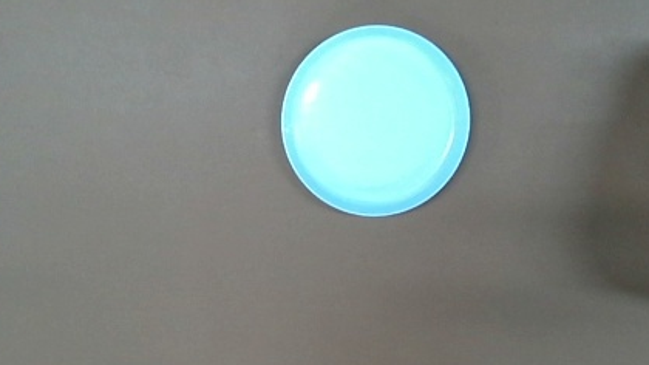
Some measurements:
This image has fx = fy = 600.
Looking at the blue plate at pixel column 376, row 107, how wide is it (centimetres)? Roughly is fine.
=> 19
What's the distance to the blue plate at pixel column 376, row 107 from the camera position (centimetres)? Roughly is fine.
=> 60
